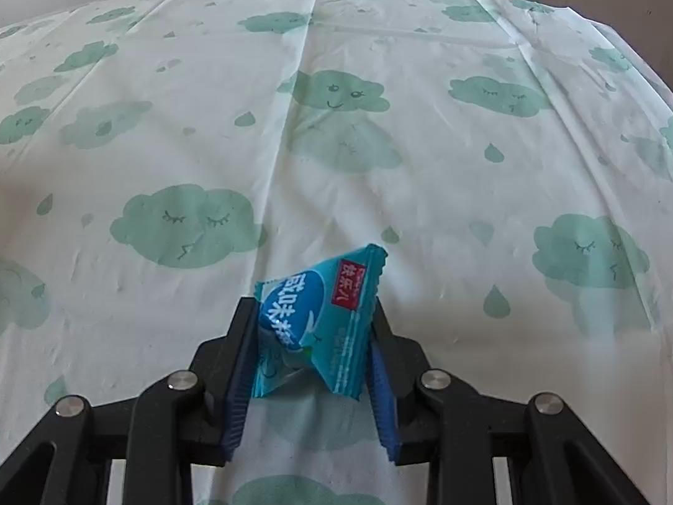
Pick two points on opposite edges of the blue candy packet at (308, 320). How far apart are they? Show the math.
True size: about 3.1 cm
Opposite edges: (259, 319), (372, 322)
Size in the image = sqrt((372 - 259)^2 + (322 - 319)^2) = 113 px
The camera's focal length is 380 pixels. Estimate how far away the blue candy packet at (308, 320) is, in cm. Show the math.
Distance from the camera = focal length * true size / size in the image = 380 * 3.1 / 113 = 10.4 cm
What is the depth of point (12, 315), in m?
0.128
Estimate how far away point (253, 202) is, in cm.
16.4
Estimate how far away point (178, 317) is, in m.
0.130
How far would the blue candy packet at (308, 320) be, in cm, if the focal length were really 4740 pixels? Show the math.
Distance from the camera = focal length * true size / size in the image = 4740 * 3.1 / 113 = 130.0 cm
